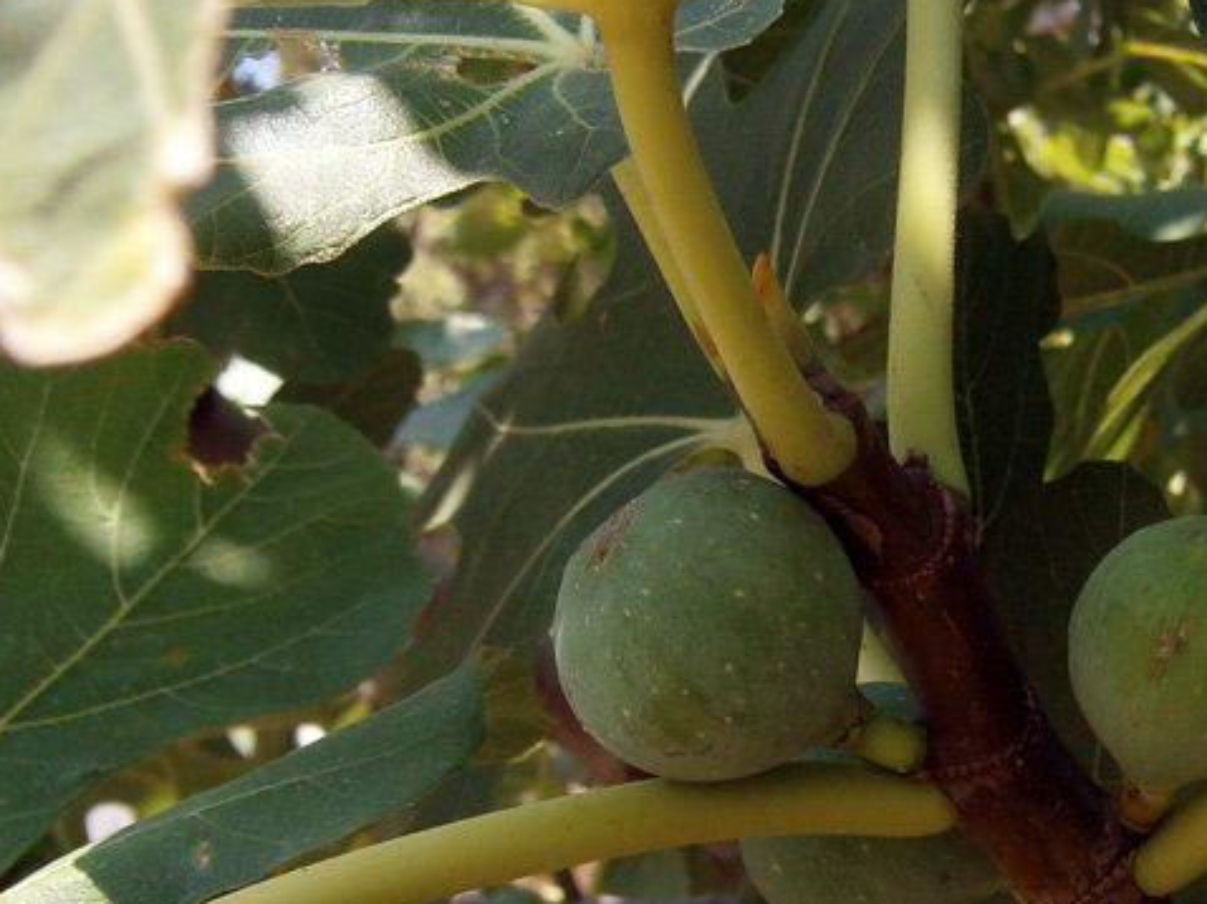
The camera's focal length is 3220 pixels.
Tell me which of the unripe fig at (708, 627) and the light green leaf at (82, 624) is more distant from the lens. Answer in a sentence. Answer: Given the unripe fig at (708, 627) and the light green leaf at (82, 624), the farther one from the lens is the light green leaf.
Let's figure out how wide the unripe fig at (708, 627) is. Give it in cm. Answer in a sentence. Answer: The width of the unripe fig at (708, 627) is 3.2 cm.
Looking at this photo, what's the depth of the tree branch at (1087, 885)? Give it in cm. Answer in a sentence. Answer: Seen from the camera, the tree branch at (1087, 885) lies at a depth of 36.0 cm.
